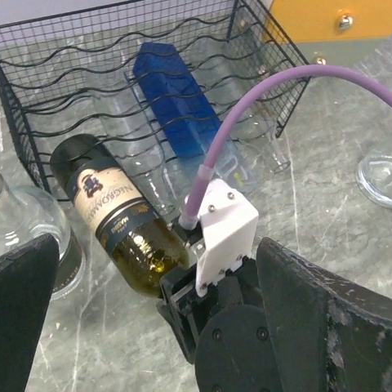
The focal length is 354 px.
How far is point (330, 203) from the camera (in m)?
0.53
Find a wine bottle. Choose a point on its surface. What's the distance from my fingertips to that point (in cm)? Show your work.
Where the fingertips would meet: pixel (156, 239), depth ≈ 14.9 cm
Wine bottle: pixel (112, 212), depth ≈ 38.0 cm
Ahead = object depth - fingertip depth = 38.0 - 14.9 = 23.1 cm
Right of the fingertips ≈ -5.7 cm
Down from the fingertips ≈ -0.2 cm
Straight-line distance = √(ahead² + right² + down²) = √(23.1² + (-5.7)² + (-0.2)²) = 23.8 cm
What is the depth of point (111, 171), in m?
0.41
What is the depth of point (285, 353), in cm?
11.3
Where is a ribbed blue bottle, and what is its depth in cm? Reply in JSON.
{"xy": [177, 90], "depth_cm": 51.2}
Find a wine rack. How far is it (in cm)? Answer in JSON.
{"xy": [71, 73], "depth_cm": 59.9}
